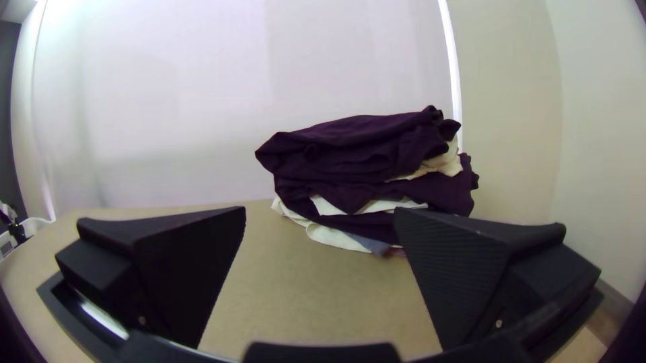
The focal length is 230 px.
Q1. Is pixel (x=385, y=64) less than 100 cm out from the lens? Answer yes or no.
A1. Yes.

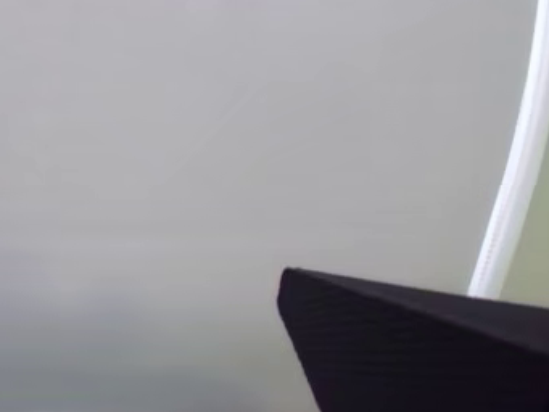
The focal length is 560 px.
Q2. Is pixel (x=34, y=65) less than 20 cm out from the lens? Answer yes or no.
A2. No.

